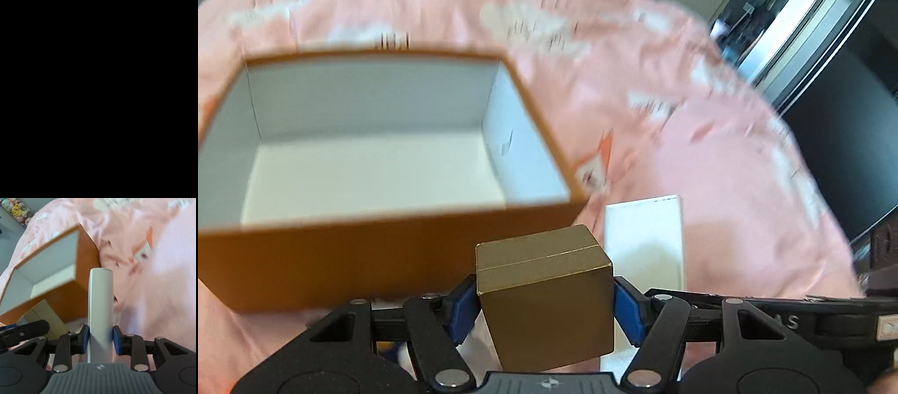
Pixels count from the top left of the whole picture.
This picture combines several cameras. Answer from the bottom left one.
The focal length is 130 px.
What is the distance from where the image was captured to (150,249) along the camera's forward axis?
0.982 ft

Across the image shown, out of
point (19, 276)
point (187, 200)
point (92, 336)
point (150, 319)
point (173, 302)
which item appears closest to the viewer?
point (92, 336)

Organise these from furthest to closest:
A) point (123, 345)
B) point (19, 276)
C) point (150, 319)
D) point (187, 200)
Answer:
point (19, 276) → point (187, 200) → point (150, 319) → point (123, 345)

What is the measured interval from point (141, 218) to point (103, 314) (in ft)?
1.077

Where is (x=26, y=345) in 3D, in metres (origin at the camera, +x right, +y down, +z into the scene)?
(-0.046, 0.032, 0.076)

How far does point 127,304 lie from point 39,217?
105.5 cm

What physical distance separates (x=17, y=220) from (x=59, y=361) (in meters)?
2.369

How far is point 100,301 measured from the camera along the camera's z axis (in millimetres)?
126

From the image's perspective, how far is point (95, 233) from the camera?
392 mm

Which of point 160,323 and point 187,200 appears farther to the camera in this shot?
point 187,200

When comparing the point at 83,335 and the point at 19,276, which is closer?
the point at 83,335

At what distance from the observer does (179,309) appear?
0.433ft

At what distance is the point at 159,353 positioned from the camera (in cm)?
7.1

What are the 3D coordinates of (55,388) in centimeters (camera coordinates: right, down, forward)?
(-1.7, 3.6, 4.2)

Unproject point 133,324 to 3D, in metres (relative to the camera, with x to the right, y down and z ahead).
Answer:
(0.056, 0.045, 0.210)

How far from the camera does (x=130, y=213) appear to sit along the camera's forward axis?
35.7cm

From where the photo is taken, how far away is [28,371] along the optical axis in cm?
4.9

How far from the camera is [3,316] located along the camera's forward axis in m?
0.277

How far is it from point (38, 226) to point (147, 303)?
0.915 meters

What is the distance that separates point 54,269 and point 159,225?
36.0 centimetres

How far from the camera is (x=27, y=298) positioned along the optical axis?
1.511 ft

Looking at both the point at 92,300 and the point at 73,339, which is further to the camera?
the point at 92,300

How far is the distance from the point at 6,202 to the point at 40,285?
197.7cm
